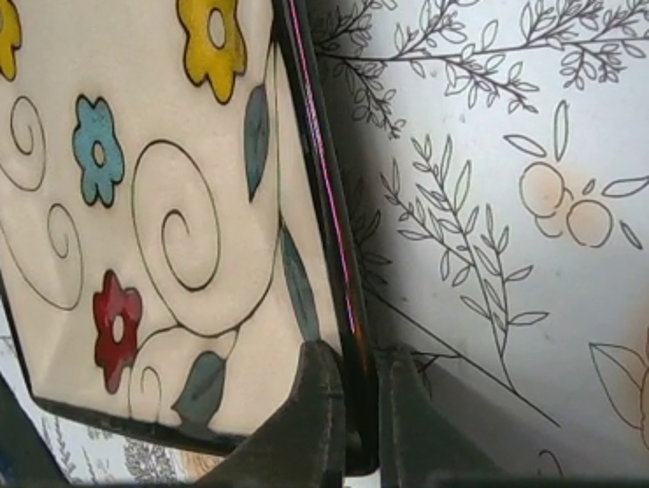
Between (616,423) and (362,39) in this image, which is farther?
(362,39)

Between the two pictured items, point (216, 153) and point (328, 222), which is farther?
point (216, 153)

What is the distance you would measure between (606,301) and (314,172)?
0.062 meters

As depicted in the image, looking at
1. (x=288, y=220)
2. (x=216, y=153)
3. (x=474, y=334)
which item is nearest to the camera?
(x=474, y=334)

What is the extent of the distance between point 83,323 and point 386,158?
160 millimetres

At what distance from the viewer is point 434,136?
5.30 inches

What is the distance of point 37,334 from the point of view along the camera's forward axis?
292 mm

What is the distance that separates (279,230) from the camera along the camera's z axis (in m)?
0.159

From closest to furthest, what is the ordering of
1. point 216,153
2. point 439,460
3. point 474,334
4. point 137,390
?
point 439,460, point 474,334, point 216,153, point 137,390

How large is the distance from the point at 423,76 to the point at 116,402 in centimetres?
17.0

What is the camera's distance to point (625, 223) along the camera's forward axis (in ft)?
0.354

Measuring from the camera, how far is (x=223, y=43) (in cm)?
16.5

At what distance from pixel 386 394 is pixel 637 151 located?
0.055 meters

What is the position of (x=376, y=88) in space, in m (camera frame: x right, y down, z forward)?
(0.011, -0.032, 0.144)

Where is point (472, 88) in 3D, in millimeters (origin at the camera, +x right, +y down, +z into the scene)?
(27, -28, 126)

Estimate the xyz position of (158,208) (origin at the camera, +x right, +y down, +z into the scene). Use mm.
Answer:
(-48, -10, 204)

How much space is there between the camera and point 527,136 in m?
0.119

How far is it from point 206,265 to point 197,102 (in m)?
0.043

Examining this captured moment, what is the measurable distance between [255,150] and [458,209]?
53 mm

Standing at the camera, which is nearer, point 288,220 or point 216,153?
point 288,220

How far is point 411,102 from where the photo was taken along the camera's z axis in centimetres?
13.8

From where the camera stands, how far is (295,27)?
0.143m

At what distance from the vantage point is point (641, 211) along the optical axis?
0.347 ft
